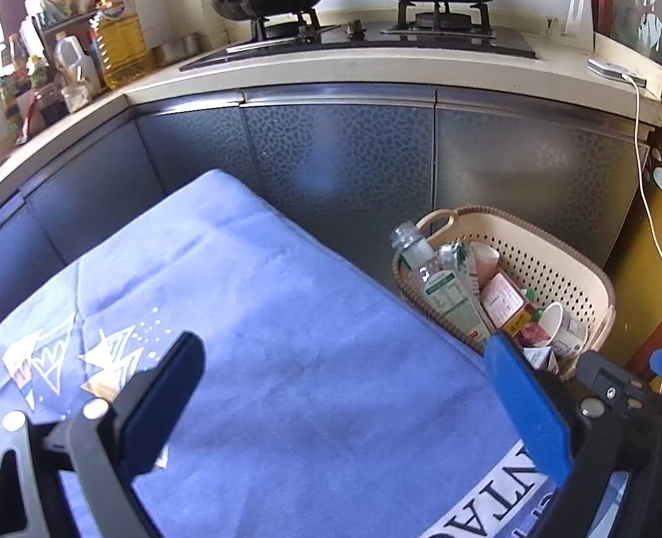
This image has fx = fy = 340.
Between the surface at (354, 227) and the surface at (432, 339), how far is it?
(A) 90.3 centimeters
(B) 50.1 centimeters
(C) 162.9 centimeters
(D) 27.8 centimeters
(B) 50.1 centimeters
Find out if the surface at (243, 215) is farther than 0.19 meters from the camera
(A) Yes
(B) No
(A) Yes
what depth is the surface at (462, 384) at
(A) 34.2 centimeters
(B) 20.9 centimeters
(B) 20.9 centimeters
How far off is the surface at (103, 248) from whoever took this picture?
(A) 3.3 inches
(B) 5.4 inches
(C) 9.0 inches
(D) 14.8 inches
(D) 14.8 inches
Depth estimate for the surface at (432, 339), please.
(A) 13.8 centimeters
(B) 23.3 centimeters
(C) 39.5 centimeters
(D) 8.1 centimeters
(B) 23.3 centimeters
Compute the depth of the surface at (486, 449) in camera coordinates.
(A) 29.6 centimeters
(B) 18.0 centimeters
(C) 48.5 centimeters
(B) 18.0 centimeters
